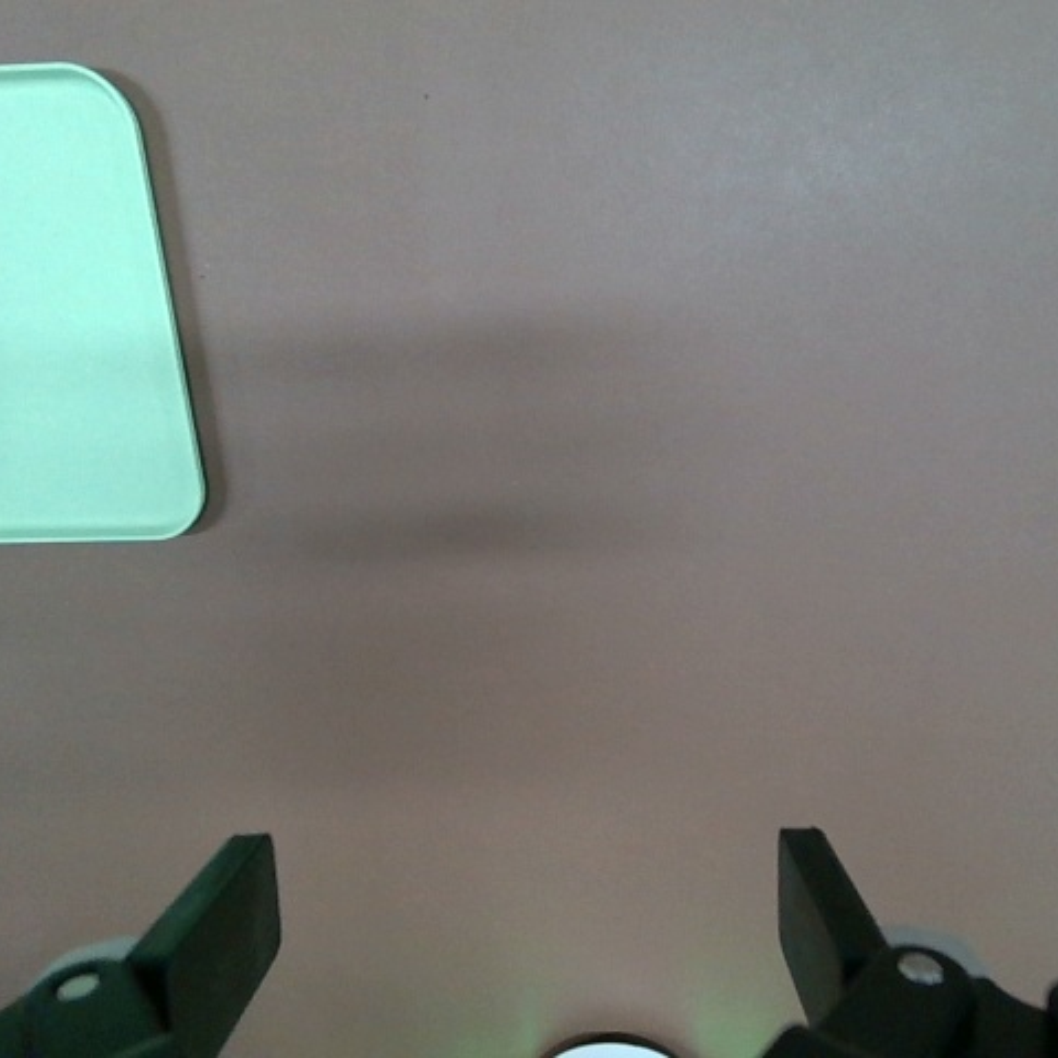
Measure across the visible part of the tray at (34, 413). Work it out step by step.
Physical size ≈ 27.4 cm
Edge pixels: (30, 67), (40, 541)
Size in pixels = √((40 − 30)² + (541 − 67)²) = 474 px
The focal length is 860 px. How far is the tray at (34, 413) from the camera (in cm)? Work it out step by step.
Depth = focal length × physical size ÷ size in pixels = 860 × 27.4 ÷ 474 = 49.7 cm
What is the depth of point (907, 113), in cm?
43.8
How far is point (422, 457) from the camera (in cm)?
51.3
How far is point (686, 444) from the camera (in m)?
0.501
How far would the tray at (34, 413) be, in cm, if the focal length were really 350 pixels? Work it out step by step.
Depth = focal length × physical size ÷ size in pixels = 350 × 27.4 ÷ 474 = 20.2 cm
